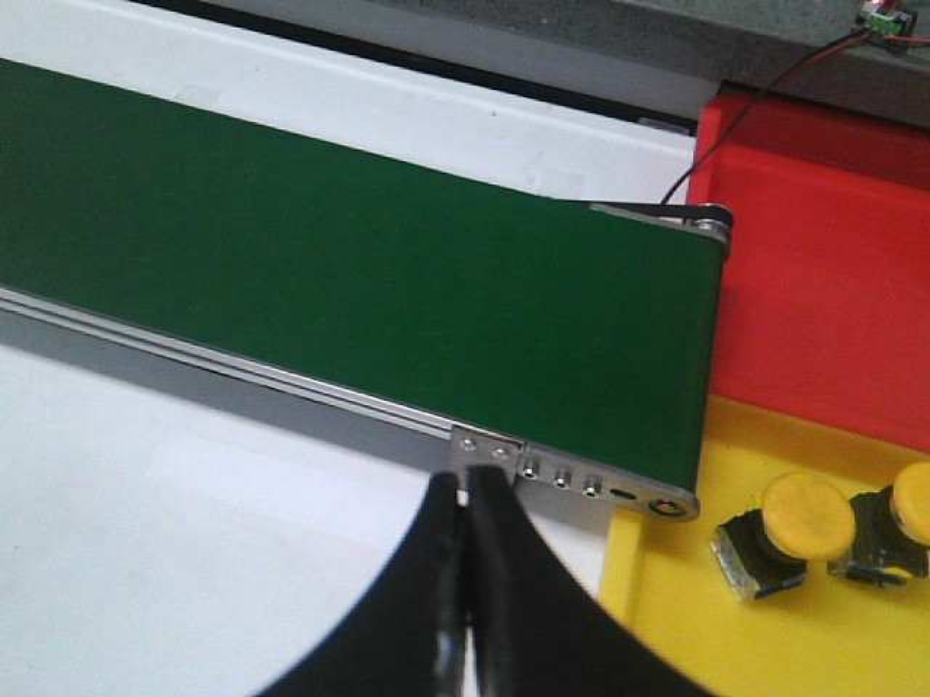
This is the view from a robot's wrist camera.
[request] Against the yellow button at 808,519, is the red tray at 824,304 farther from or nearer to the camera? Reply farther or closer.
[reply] farther
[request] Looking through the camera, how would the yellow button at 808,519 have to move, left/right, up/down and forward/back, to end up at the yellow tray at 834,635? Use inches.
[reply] right 1.4 inches, then down 2.7 inches, then forward 1.8 inches
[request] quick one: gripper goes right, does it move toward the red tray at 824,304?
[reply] yes
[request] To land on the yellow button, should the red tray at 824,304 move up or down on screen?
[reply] down
